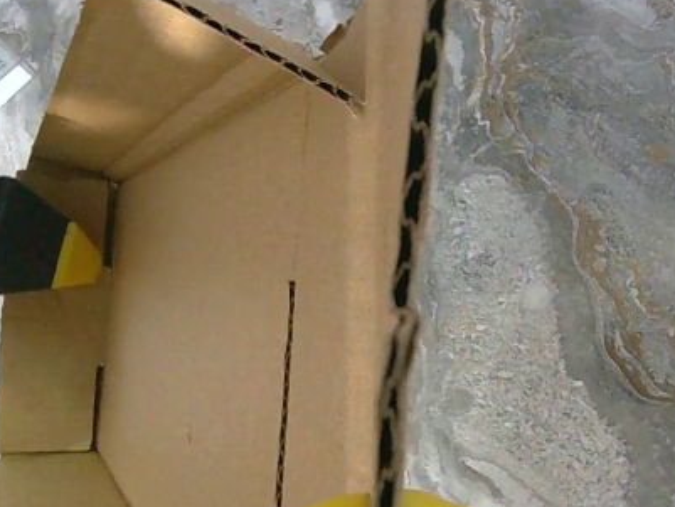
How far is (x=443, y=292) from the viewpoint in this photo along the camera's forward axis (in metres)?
0.293

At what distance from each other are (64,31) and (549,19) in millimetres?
376

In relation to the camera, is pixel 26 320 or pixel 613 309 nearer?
pixel 613 309

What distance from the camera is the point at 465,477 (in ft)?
0.875

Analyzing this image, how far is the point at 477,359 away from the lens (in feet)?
0.908

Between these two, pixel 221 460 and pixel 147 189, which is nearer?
pixel 221 460

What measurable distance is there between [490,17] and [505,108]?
50mm

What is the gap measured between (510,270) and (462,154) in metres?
0.062

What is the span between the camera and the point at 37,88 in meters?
0.511

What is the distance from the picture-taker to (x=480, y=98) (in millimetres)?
307

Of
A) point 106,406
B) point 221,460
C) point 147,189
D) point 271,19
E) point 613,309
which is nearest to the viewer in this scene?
point 221,460

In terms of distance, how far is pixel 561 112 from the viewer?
0.931ft

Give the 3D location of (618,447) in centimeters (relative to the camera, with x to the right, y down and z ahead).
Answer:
(10.6, 7.3, 23.9)

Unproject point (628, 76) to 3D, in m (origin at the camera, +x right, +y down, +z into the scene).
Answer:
(0.122, -0.074, 0.272)

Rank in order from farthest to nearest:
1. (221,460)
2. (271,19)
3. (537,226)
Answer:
(271,19), (537,226), (221,460)

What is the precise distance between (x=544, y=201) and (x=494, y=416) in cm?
9.4

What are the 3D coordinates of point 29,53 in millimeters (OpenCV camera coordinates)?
(-240, -157, 531)

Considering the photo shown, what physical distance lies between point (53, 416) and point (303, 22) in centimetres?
25.9

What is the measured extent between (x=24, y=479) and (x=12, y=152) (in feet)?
0.894

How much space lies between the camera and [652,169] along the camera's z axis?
0.257m

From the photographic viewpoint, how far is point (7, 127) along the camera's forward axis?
0.521 metres

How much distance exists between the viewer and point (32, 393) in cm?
35.6
